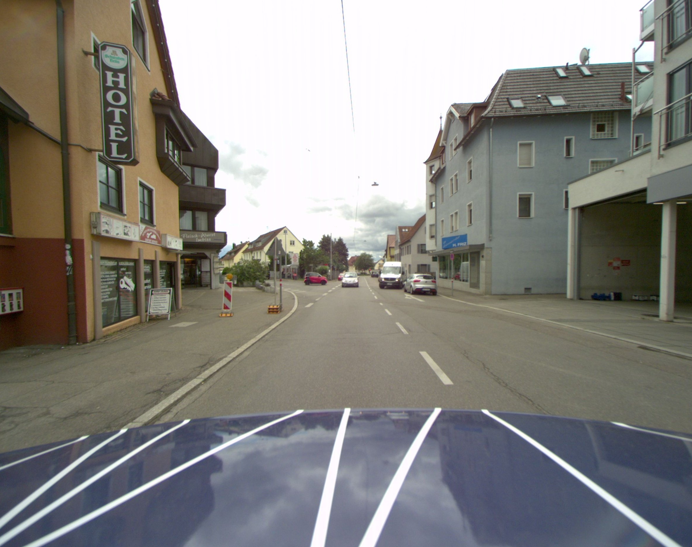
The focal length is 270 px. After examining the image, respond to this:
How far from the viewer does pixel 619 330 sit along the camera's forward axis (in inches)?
298

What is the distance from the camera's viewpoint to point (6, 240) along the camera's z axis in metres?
5.43

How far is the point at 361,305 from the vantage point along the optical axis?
44.3 ft

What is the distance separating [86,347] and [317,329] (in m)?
5.29

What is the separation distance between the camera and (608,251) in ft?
42.5

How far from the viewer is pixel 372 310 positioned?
1153 centimetres

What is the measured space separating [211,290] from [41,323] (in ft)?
41.9

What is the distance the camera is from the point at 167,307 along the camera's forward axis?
8878 millimetres

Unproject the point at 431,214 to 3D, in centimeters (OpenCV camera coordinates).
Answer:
(888, -609, 2791)

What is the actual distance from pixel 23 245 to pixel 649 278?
74.2ft

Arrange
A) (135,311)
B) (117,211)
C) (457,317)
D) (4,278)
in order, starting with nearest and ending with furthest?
(4,278) < (117,211) < (135,311) < (457,317)

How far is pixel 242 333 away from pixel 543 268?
680 inches

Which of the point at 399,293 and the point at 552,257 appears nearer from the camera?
the point at 552,257

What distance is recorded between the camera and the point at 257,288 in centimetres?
2004

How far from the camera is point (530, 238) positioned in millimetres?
16135

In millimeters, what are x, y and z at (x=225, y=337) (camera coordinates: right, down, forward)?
(-3141, 1681, 6992)

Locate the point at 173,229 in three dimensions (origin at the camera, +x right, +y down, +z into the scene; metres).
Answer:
(-7.36, -1.84, 11.46)

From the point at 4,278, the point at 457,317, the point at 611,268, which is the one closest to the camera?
the point at 4,278

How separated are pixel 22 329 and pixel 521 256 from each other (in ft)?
67.0

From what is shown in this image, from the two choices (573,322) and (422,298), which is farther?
(422,298)

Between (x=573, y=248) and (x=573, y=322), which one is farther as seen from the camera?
(x=573, y=248)

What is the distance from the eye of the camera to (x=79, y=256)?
19.1 feet

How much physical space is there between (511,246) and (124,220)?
18.5m
